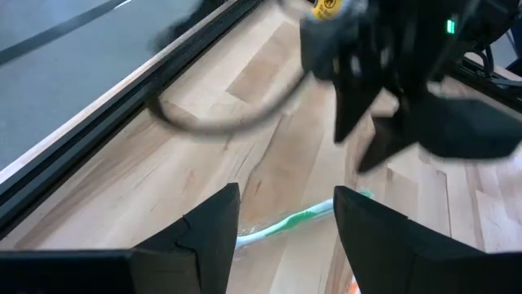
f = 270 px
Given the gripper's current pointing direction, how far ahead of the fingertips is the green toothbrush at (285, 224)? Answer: 10.7 cm.
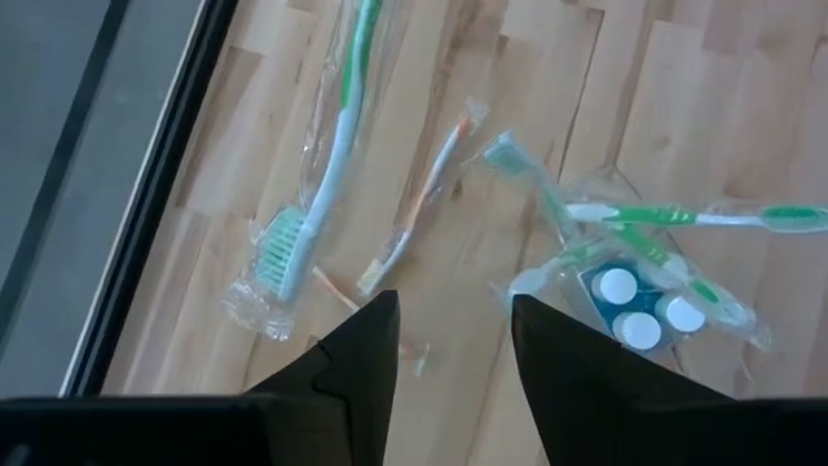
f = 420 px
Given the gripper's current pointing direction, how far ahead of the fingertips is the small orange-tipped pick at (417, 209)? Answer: 26.7 cm.
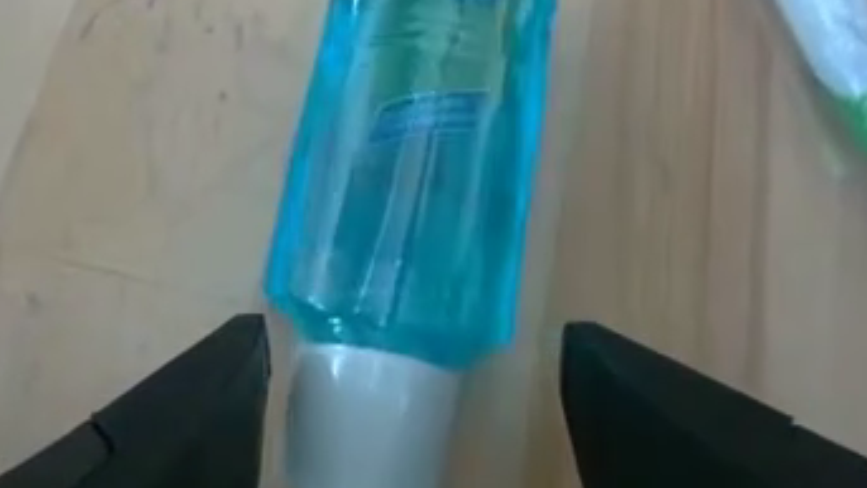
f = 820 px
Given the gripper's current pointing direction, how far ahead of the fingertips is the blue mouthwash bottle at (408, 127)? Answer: 1.4 cm.
